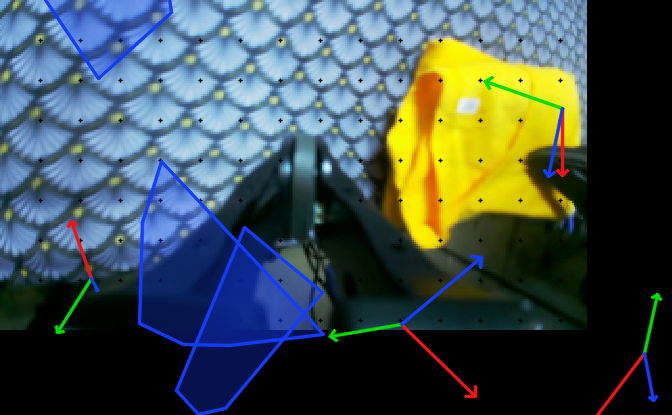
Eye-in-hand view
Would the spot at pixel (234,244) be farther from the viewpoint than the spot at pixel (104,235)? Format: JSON {"value": false}
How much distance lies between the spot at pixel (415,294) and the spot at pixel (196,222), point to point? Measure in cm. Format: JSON {"value_cm": 16.7}
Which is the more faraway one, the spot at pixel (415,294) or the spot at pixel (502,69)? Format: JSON {"value": "spot at pixel (502,69)"}
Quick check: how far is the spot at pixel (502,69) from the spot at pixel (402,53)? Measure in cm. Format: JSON {"value_cm": 8.4}
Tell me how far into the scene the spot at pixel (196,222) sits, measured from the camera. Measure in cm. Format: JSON {"value_cm": 18.4}
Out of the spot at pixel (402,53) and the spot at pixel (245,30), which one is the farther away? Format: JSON {"value": "spot at pixel (402,53)"}
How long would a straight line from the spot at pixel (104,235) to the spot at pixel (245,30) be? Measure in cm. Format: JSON {"value_cm": 16.6}
